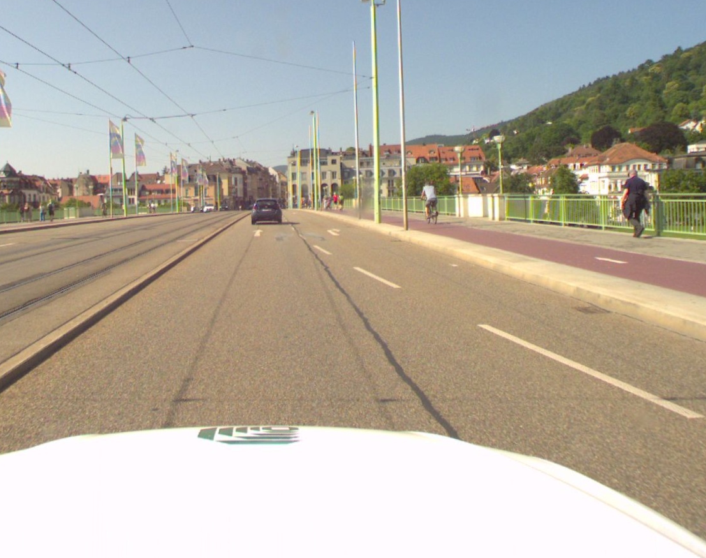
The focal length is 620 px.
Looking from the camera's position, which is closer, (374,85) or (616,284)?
(616,284)

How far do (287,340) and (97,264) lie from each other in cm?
818

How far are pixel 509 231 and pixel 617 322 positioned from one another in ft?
40.9

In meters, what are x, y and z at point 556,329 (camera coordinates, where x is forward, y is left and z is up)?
(7.56, -2.17, -0.50)

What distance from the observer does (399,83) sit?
2251cm

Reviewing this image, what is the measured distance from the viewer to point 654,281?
31.9ft

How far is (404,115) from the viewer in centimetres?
2277

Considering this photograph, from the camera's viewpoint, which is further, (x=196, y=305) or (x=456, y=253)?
(x=456, y=253)

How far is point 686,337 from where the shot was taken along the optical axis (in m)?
7.26

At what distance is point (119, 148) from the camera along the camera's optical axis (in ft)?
190

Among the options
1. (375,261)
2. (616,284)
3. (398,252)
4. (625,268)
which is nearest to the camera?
(616,284)

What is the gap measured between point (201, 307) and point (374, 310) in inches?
92.3

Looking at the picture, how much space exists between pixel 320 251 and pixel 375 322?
9.59m

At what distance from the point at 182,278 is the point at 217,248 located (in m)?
6.91

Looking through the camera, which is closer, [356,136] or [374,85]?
[374,85]

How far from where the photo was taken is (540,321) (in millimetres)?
7972

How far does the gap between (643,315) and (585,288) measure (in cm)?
135

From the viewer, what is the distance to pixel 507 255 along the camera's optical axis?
13.8 meters

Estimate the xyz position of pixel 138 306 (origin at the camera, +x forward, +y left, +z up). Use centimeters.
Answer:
(850, 306, -40)

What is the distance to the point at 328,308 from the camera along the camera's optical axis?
8566mm

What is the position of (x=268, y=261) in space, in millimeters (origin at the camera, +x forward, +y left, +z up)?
(14399, 2048, 395)

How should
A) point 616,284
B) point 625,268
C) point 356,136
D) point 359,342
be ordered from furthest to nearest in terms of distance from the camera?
1. point 356,136
2. point 625,268
3. point 616,284
4. point 359,342

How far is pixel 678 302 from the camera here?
26.4 feet
